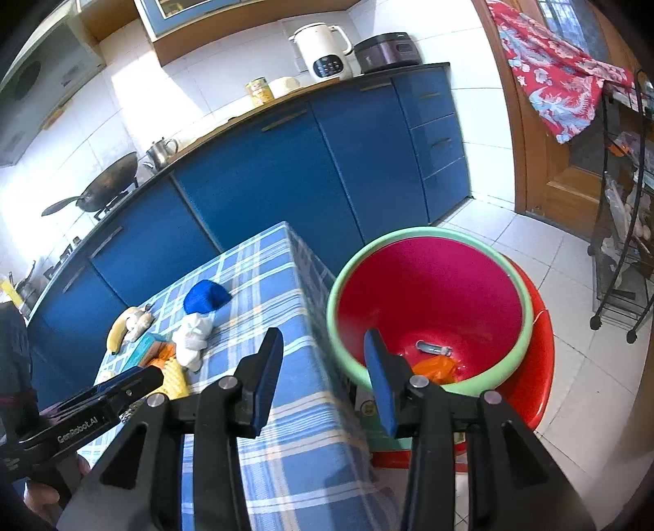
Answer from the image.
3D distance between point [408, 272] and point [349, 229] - 58.1 centimeters
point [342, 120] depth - 73.6 centimeters
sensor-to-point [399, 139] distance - 86.8 centimeters
